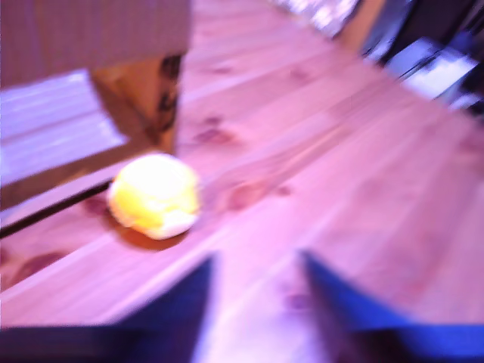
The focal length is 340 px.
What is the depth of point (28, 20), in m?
0.154
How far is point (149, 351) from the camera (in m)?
0.062
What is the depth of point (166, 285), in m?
0.216
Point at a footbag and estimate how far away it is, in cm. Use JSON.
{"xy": [155, 194], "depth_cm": 21.2}
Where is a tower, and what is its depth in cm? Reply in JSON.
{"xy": [90, 44], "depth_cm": 18.1}
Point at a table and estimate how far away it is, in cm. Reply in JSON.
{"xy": [341, 166], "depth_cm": 34.0}
